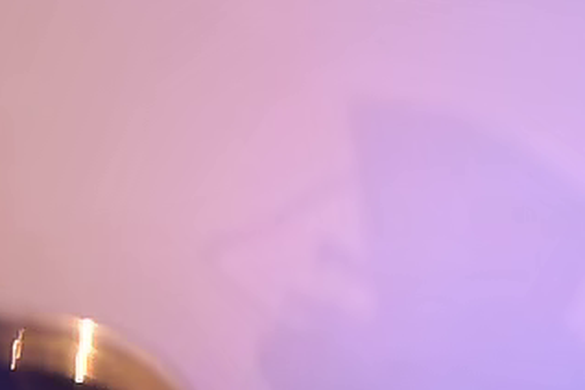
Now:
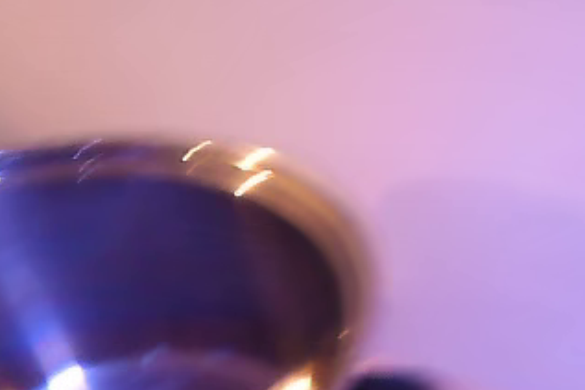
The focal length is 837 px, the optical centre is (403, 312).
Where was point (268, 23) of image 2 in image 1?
[125, 175]
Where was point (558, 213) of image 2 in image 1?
[435, 371]
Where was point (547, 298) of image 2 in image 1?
out of view
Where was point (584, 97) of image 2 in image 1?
[454, 260]
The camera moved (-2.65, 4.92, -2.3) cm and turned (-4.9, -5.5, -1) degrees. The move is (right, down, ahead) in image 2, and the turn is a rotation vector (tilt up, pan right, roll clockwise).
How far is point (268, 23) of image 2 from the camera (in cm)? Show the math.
Same point in image 1: (125, 175)
Lens distortion: small
With the camera's turn undone = (125, 175) rotated by (4.9, 5.5, 1) degrees = (211, 101)
Parallax in y = 101 − 23 = 78 px
Pixels from centre = 101 − 312 = -211 px
Depth = (focal length × move down − pixels from centre × move ahead) ÷ parallax = (837 × 4.92 − (-211) × (-2.3)) ÷ 78 = (4118.04 − 485.3) ÷ 78 = 3632.74 ÷ 78 = 46.6 cm
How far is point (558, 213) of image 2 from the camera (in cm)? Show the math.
Same point in image 1: (435, 371)
Lens distortion: small
With the camera's turn undone = (435, 371) rotated by (4.9, 5.5, 1) degrees = (515, 301)
Parallax in y = 301 − 213 = 88 px
Pixels from centre = 301 − 312 = -11 px
Depth = (focal length × move down − pixels from centre × move ahead) ÷ parallax = (837 × 4.92 − (-11) × (-2.3)) ÷ 88 = (4118.04 − 25.3) ÷ 88 = 4092.74 ÷ 88 = 46.5 cm
